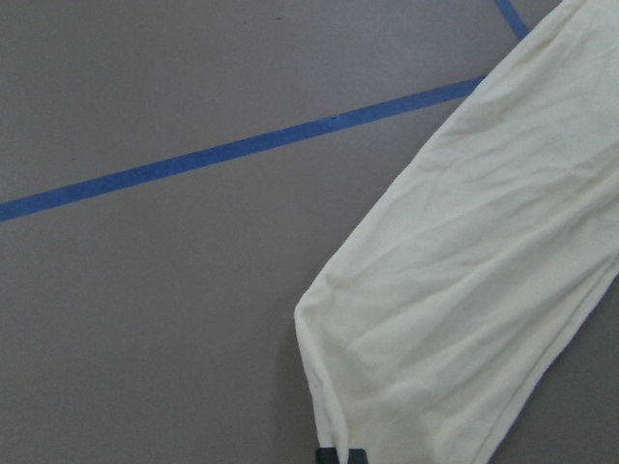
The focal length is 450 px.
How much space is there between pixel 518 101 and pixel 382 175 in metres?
0.10

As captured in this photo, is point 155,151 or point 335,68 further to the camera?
point 335,68

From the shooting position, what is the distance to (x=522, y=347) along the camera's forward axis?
8.39 inches

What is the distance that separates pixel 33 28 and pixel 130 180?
12.1 cm

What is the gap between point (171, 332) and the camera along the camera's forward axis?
0.681 feet

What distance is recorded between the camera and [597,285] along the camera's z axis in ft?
0.73

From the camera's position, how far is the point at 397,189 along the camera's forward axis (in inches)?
9.41

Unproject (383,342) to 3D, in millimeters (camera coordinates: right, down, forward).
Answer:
(34, 50, 208)

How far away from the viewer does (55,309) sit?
208 millimetres

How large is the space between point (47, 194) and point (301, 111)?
0.457 ft

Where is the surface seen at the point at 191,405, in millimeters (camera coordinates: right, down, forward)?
(-52, 75, 197)

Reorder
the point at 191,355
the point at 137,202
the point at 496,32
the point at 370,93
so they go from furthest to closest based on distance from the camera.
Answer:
the point at 496,32 → the point at 370,93 → the point at 137,202 → the point at 191,355

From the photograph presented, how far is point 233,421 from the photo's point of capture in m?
0.20

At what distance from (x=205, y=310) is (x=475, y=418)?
13.2 cm

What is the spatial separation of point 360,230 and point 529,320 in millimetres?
92

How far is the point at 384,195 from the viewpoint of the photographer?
0.24 metres

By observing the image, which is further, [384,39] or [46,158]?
[384,39]

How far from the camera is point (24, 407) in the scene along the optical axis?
0.634ft

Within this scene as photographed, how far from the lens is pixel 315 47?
270 millimetres

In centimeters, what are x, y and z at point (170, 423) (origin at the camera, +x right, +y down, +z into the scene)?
(-6.0, 8.2, 19.4)

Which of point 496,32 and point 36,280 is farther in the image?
point 496,32

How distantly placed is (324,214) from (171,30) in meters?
0.15

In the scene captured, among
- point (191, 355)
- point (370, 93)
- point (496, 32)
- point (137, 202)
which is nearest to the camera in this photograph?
point (191, 355)
